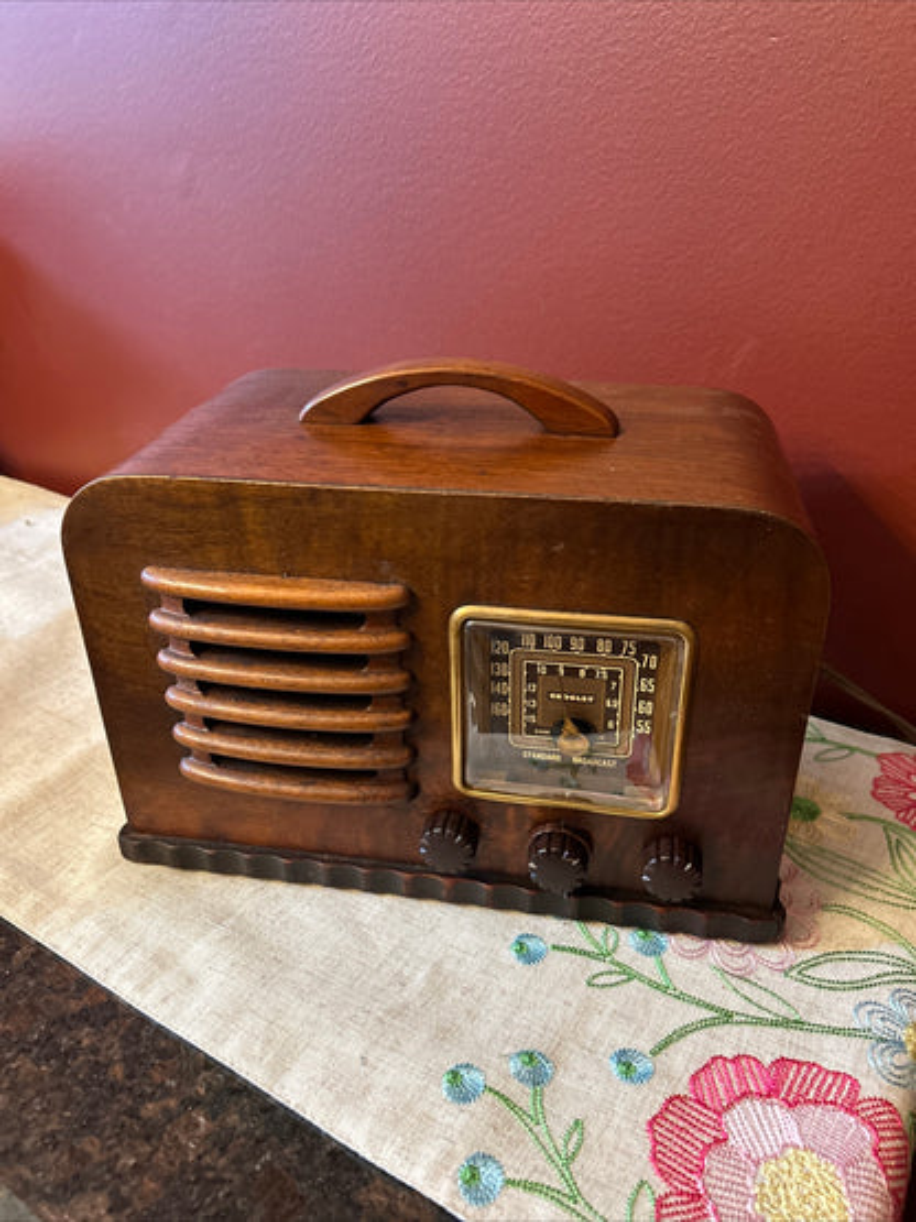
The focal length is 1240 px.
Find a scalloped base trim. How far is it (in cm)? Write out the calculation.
Position in the image: (450, 886)
Endpoints: (120, 839), (780, 932)
Size in the image = sqrt((780 - 120)^2 + (932 - 839)^2) = 667 px
True size: about 30.4 cm
Depth = focal length * true size / size in the image = 1240 * 30.4 / 667 = 56.5 cm
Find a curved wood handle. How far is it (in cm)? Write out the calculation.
Position in the image: (465, 373)
Endpoints: (315, 395), (613, 412)
Size in the image = sqrt((613 - 315)^2 + (412 - 395)^2) = 298 px
True size: about 12.4 cm
Depth = focal length * true size / size in the image = 1240 * 12.4 / 298 = 51.6 cm
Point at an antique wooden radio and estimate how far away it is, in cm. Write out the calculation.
Position in the image: (461, 639)
Endpoints: (78, 593), (811, 685)
Size in the image = sqrt((811 - 78)^2 + (685 - 593)^2) = 739 px
True size: about 30.6 cm
Depth = focal length * true size / size in the image = 1240 * 30.6 / 739 = 51.3 cm
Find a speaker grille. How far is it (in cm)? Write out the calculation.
Position in the image: (287, 683)
Endpoints: (144, 584), (408, 762)
Size in the image = sqrt((408 - 144)^2 + (762 - 584)^2) = 318 px
True size: about 13.5 cm
Depth = focal length * true size / size in the image = 1240 * 13.5 / 318 = 52.6 cm
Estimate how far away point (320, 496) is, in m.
0.486
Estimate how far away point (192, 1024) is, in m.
0.505
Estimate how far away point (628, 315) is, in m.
0.649
